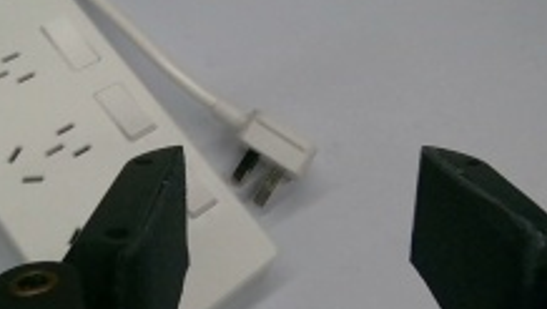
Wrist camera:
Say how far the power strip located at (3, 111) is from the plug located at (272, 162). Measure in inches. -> 4.6 inches
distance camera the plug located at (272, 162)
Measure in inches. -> 9.8 inches
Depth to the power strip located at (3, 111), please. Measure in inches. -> 9.1 inches
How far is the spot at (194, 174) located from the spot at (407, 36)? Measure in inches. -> 7.0 inches
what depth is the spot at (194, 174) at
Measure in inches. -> 9.3 inches
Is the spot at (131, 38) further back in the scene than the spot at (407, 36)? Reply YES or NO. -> NO
